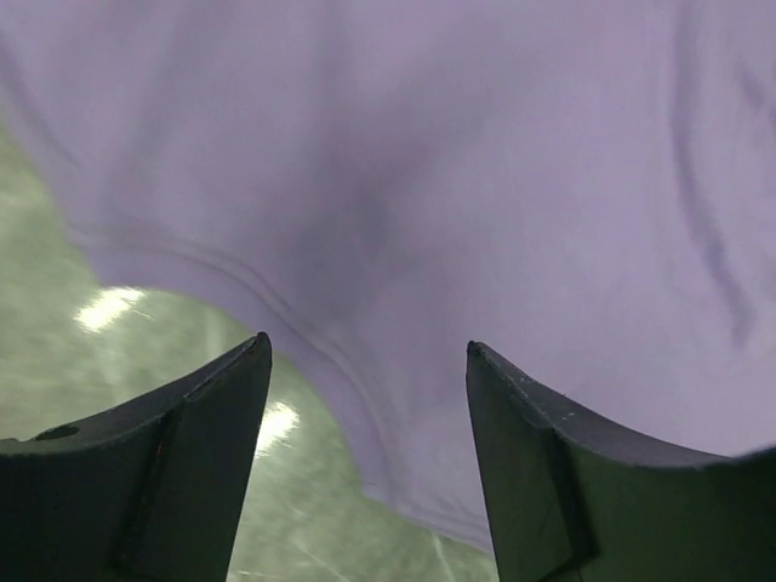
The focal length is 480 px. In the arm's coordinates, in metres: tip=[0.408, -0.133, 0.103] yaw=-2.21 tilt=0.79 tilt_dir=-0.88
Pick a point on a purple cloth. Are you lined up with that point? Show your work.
Purple cloth: pixel (394, 182)
Going straight down, the gripper lands at: (333, 306)
Offset right in the image ~ 0.030 m
Offset up in the image ~ 0.062 m
Image right, in the arm's axes = (cos(yaw), sin(yaw)) = (cos(-2.21), sin(-2.21)) = (-0.597, -0.803)
Image up, in the arm's axes = (-sin(yaw), cos(yaw)) = (0.803, -0.597)
Move = offset right * image right + offset up * image up = 0.030 * (-0.597, -0.803) + 0.062 * (0.803, -0.597) = (0.032, -0.061) m
Target = tip + move = (0.408, -0.133) + (0.032, -0.061) = (0.440, -0.194) m
Length of the move = sqrt(0.032**2 + (-0.061)**2) = 0.069 m
Lined up (within 0.02 m)? 0.069 >= 0.02, so no
